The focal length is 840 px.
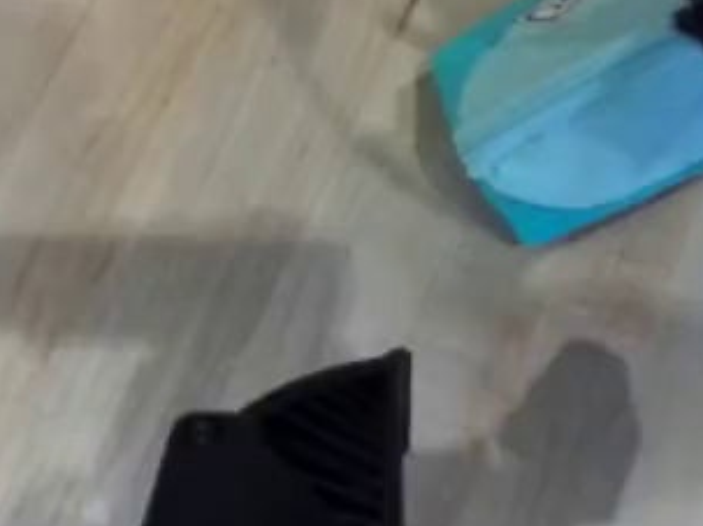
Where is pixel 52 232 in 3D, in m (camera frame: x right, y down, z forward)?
(-0.096, -0.009, 0.281)

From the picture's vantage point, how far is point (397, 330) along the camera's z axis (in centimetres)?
30.1

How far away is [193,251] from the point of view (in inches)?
11.42

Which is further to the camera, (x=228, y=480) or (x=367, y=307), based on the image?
(x=367, y=307)

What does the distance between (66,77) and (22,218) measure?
49 mm

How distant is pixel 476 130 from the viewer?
0.260 m

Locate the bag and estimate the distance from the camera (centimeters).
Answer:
[609, 117], 25.1 centimeters

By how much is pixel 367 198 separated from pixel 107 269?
92mm

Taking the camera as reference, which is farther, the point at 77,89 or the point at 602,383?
the point at 602,383

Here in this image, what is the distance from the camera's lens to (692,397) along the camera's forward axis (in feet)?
1.060

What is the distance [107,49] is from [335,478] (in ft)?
0.649

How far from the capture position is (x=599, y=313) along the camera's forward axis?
0.320 meters

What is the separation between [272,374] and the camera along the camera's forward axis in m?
0.288

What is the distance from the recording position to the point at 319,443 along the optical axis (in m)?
0.159

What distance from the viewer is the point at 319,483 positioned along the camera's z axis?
0.486ft

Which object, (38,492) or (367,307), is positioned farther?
(367,307)

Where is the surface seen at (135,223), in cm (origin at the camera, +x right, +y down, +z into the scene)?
(-7.1, -1.2, 28.8)

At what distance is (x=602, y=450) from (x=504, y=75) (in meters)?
0.146
